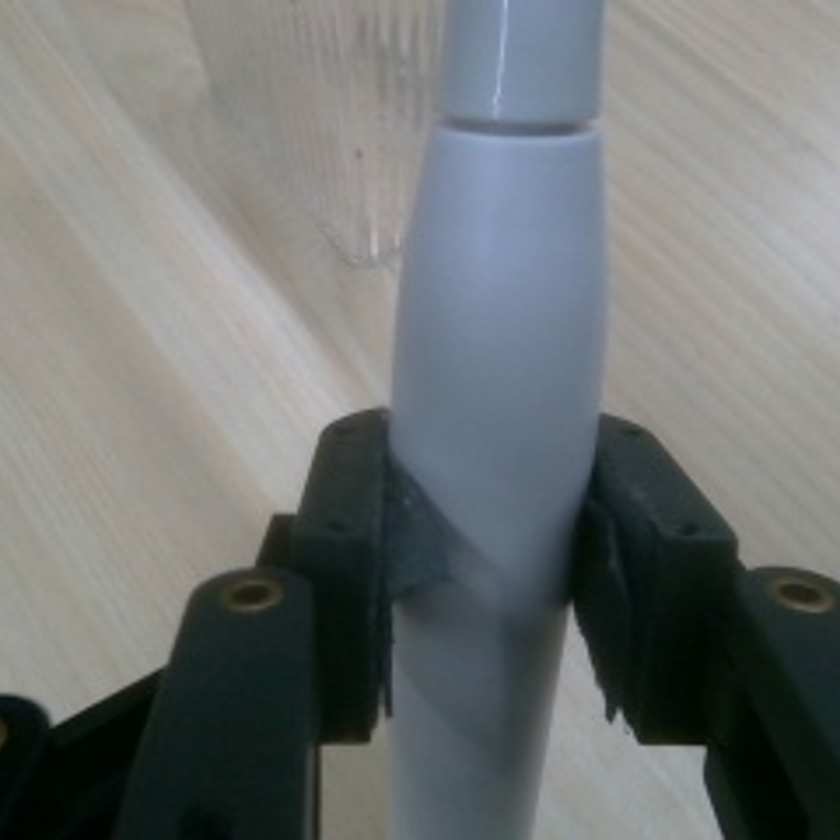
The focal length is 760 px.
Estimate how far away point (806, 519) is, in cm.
21.6
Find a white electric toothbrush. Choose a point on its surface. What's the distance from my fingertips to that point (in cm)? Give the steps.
Where the fingertips would meet: at (468, 464), depth ≈ 11.2 cm
White electric toothbrush: at (498, 341), depth ≈ 7.8 cm
Ahead = object depth - fingertip depth = 7.8 - 11.2 = -3.4 cm
Right of the fingertips ≈ 0.0 cm
Down from the fingertips ≈ -1.4 cm
Distance = √(ahead² + right² + down²) = √((-3.4)² + 0.0² + (-1.4)²) = 3.7 cm
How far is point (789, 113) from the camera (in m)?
0.283
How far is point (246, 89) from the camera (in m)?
0.230
